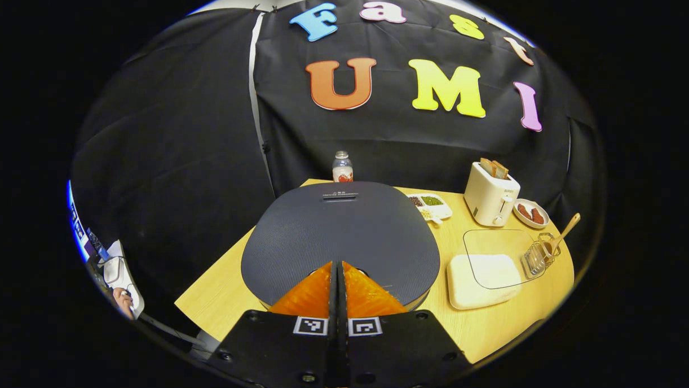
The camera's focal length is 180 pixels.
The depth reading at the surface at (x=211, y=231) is 65.6 cm.
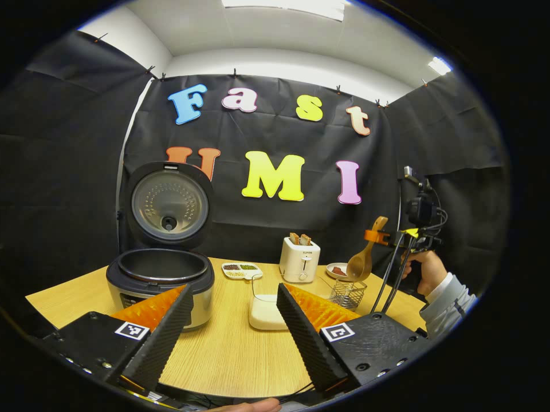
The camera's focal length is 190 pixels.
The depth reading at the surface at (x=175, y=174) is 36.7 cm.
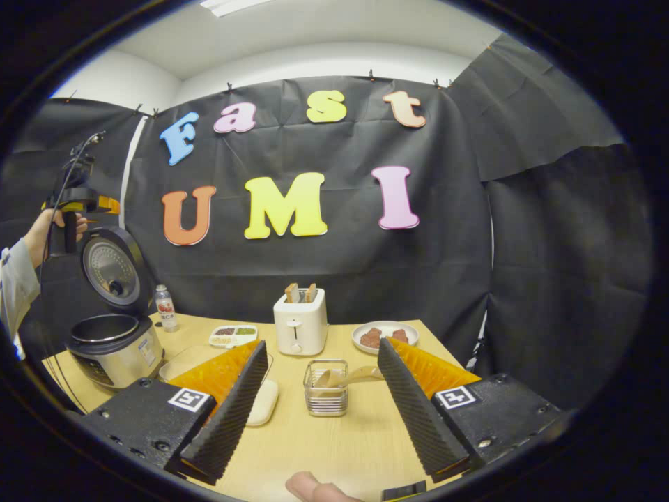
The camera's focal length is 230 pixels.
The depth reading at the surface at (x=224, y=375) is 8.8 cm.
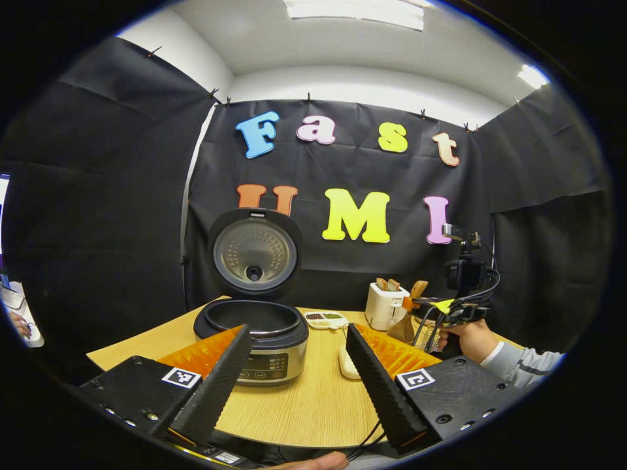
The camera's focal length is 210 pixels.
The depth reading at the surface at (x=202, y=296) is 95.7 cm.
